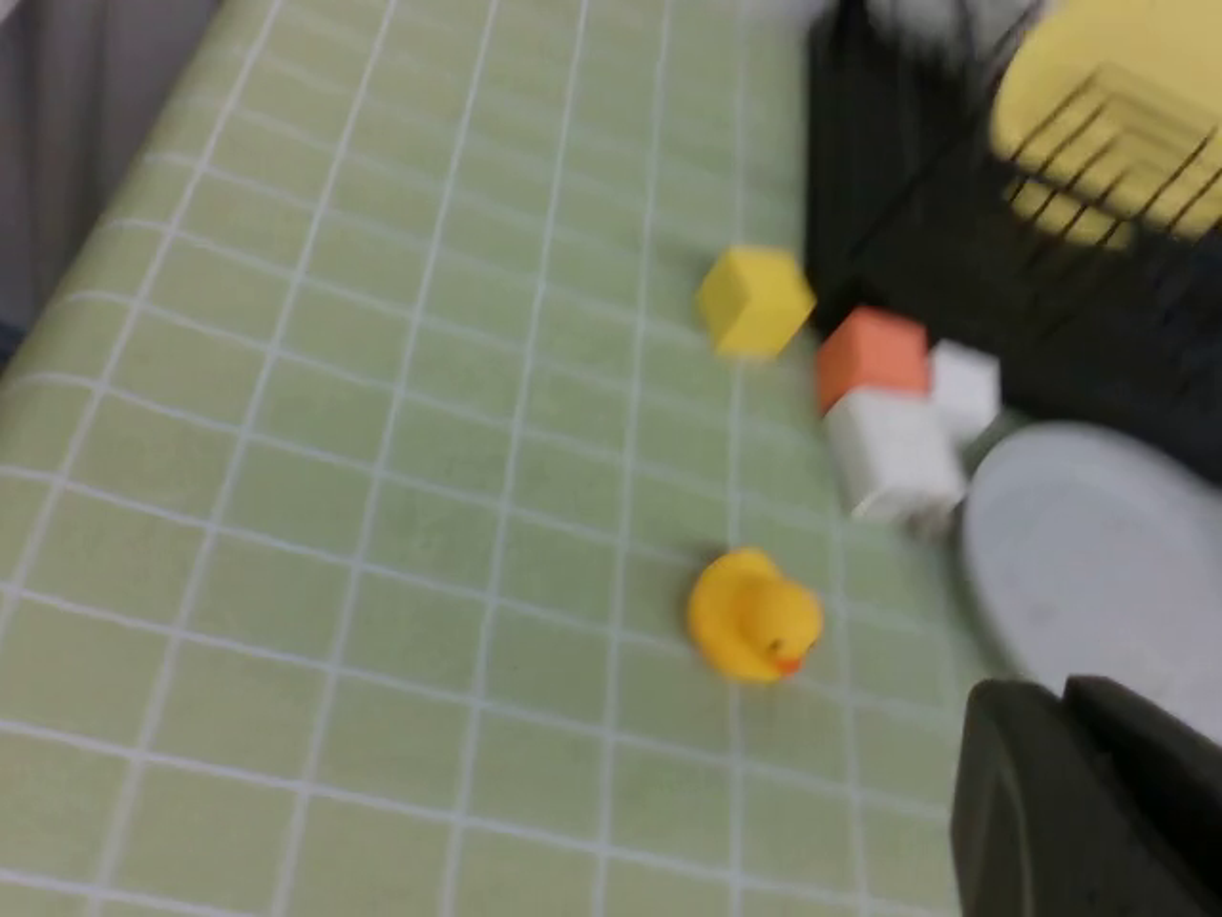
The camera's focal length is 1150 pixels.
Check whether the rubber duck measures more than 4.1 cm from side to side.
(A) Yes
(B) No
A
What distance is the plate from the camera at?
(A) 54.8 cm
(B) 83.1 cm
A
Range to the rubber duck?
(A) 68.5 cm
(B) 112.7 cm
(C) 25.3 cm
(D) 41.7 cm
D
